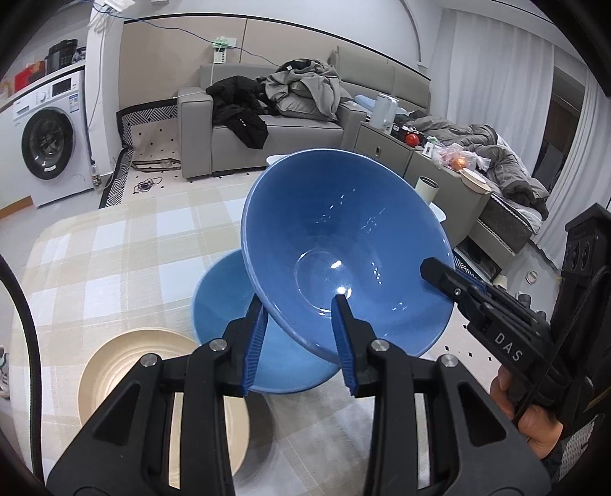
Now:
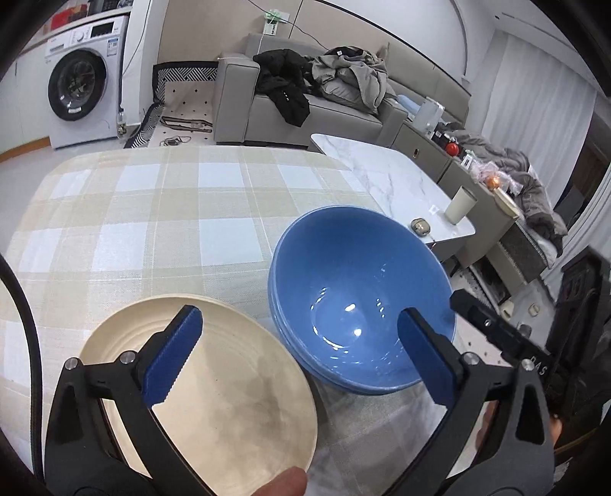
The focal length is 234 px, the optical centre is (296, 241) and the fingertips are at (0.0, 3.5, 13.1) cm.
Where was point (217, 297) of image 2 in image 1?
[175, 326]
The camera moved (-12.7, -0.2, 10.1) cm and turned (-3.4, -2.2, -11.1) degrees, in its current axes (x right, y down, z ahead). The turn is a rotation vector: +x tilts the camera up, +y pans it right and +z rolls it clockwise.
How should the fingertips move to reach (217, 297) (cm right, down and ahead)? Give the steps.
Match in image 1: (175, 326)
Lens distortion: too large to triangulate
Depth ~ 28.0 cm
Right of the camera ~ -10.1 cm
Down from the camera ~ 7.1 cm
From the fingertips = (right, down, depth) - fingertips = (-10.1, 7.1, 28.0) - (0.0, 3.5, 13.1) = (-10.1, 3.6, 14.9) cm
If I closed now, would that point be between the fingertips? no
